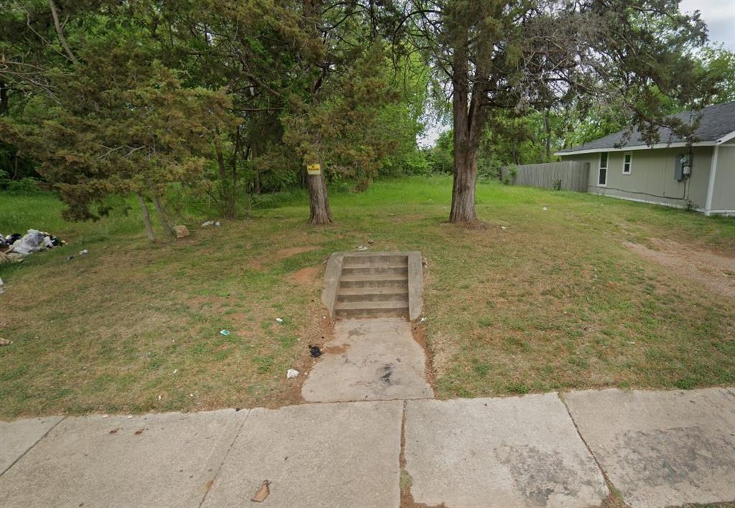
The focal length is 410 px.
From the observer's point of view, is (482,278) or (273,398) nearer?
(273,398)

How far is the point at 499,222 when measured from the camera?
1012 cm

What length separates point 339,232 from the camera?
914 centimetres

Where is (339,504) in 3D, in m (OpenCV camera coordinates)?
(-0.16, 1.49, 2.45)

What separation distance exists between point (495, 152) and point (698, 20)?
5593mm

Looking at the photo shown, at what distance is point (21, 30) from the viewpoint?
23.7 ft

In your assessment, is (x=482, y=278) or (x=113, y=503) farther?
(x=482, y=278)

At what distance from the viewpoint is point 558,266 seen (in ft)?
21.1

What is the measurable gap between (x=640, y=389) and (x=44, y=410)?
5066mm

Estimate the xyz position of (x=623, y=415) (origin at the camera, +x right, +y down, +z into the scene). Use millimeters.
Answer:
(1977, 1245, 3172)

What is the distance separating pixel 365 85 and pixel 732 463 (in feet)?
19.3

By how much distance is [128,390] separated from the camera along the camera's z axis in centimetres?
369

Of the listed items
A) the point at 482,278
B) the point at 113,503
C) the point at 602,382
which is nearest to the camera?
the point at 113,503

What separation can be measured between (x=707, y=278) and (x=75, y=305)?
921 centimetres

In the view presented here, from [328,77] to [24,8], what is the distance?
5.19 metres

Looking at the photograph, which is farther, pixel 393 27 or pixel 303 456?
pixel 393 27

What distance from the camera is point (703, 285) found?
19.2 feet

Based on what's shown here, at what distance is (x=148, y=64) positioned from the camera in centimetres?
673

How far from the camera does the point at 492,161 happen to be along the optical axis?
31.1 meters

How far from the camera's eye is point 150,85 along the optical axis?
572cm

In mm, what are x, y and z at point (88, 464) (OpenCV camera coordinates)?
(-1932, 1459, 2844)

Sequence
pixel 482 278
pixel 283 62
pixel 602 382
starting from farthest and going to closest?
pixel 283 62
pixel 482 278
pixel 602 382

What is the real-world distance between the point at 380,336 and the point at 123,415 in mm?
2678
